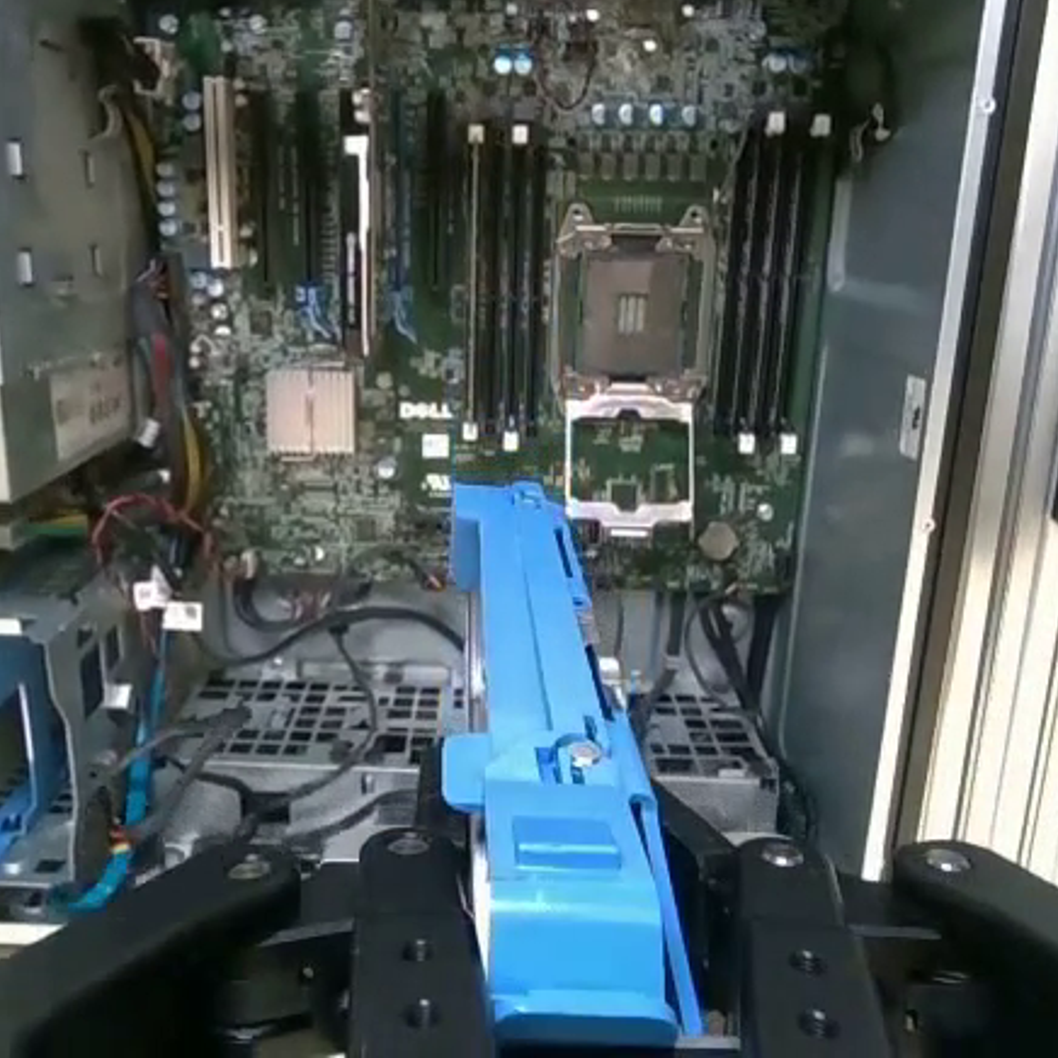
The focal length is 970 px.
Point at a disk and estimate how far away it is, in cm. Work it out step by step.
Location: (542, 695)
Opposite edges: (441, 793), (638, 748)
Span in the image = sqrt((638 - 441)^2 + (793 - 748)^2) = 202 px
Physical span ≈ 2.9 cm
Distance from the camera = focal length * physical span / span in the image = 970 * 2.9 / 202 = 13.9 cm
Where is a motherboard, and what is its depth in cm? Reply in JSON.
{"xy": [481, 260], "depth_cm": 46.5}
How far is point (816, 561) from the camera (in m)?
0.474
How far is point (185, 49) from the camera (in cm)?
44.2
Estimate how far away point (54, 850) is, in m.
0.433
